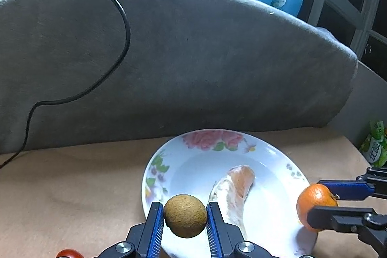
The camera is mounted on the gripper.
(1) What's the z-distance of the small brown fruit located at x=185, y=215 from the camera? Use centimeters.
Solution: 10.6 centimeters.
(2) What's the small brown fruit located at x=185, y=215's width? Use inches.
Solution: 0.9 inches.
